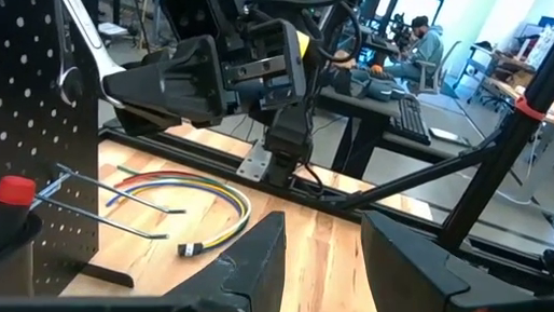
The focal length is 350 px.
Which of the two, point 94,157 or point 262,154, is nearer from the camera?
point 94,157

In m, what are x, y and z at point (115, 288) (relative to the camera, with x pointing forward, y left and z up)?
(0.439, 0.201, -0.166)

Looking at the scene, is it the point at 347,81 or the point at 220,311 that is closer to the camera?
the point at 220,311

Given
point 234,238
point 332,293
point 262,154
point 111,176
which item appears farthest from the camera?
point 262,154

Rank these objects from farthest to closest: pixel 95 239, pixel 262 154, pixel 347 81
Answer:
1. pixel 347 81
2. pixel 262 154
3. pixel 95 239

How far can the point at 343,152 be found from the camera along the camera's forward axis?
4.387 feet

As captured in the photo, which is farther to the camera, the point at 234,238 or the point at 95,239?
the point at 234,238

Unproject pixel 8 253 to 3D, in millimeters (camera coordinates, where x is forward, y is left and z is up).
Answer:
(158, 119, -43)

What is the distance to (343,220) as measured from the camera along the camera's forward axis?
0.684m

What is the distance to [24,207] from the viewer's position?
163mm

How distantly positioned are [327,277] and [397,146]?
734 mm

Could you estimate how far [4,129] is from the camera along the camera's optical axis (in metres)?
0.261

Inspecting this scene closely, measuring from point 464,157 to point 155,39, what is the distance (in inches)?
163.59

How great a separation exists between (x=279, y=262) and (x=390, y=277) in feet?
0.090

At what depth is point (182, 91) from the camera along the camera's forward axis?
0.255m

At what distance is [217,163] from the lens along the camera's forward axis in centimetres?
73.5

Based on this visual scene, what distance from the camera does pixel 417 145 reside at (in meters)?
1.142

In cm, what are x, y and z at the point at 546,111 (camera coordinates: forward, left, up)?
(52.1, -42.1, 6.9)

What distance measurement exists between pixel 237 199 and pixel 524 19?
524.7cm

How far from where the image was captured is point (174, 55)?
0.853 ft

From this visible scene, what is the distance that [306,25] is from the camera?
0.352 meters

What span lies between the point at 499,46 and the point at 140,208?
17.409ft

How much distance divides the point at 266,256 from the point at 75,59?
0.320 m
